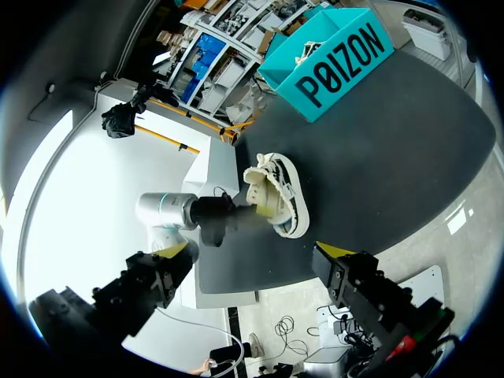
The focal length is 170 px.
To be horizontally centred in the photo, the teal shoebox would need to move left.
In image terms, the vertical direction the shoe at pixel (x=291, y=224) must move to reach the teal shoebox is up.
